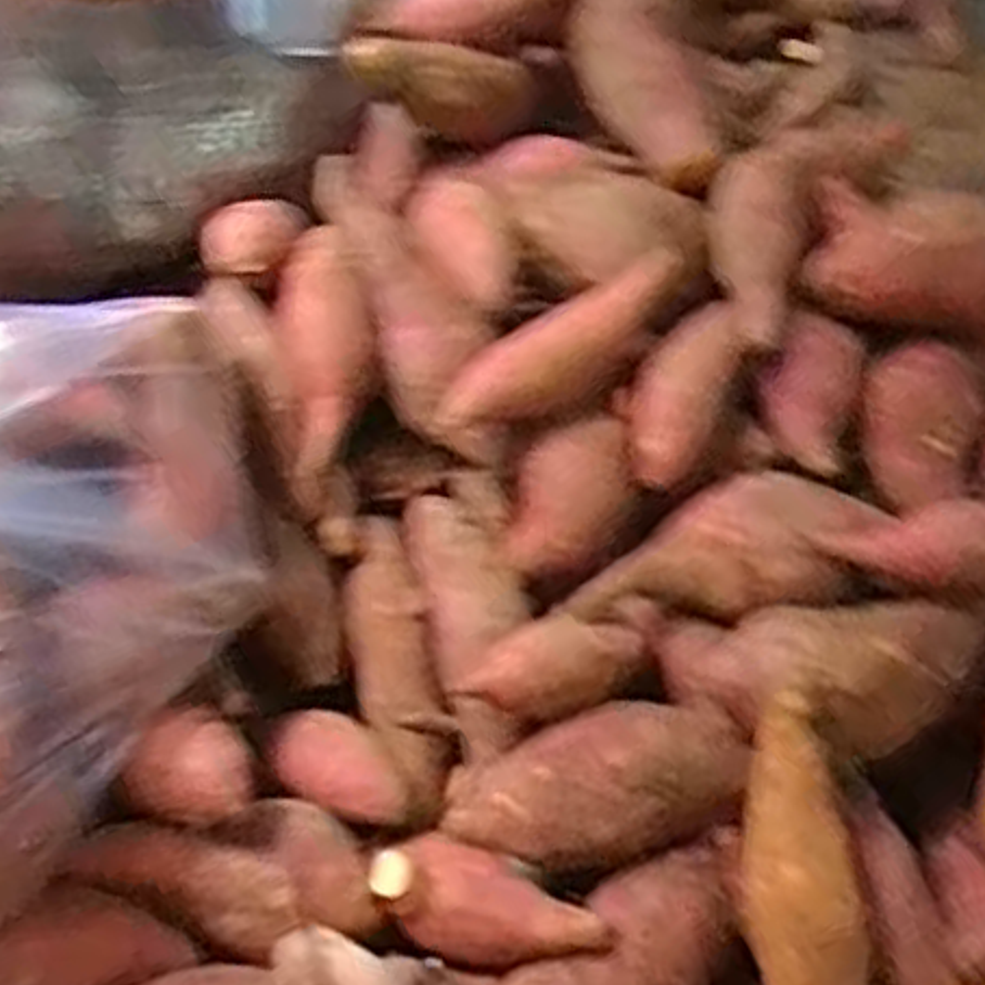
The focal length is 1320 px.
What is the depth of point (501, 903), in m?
0.580
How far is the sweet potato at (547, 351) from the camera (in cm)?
71.1
